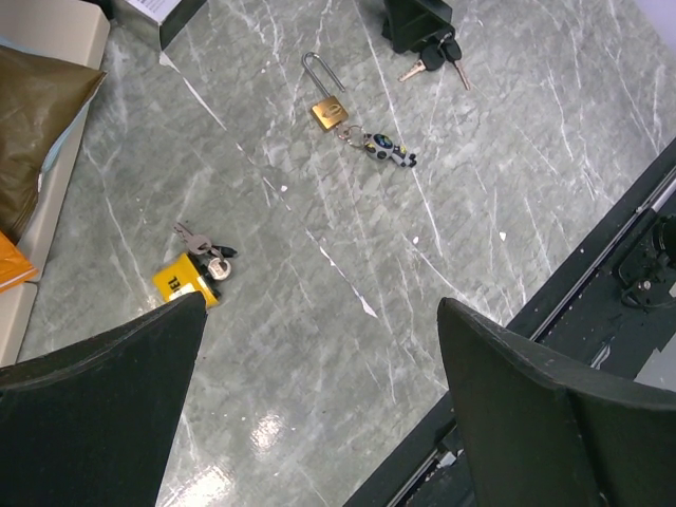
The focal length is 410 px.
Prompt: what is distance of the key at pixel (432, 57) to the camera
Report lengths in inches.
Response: 18 in

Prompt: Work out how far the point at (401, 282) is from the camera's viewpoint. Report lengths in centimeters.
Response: 41 cm

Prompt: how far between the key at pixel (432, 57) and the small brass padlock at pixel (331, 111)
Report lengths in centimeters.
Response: 14 cm

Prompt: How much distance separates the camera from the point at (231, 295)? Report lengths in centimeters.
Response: 36 cm

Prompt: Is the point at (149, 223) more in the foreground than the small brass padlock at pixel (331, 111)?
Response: yes

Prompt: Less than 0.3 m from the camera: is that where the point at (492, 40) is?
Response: no

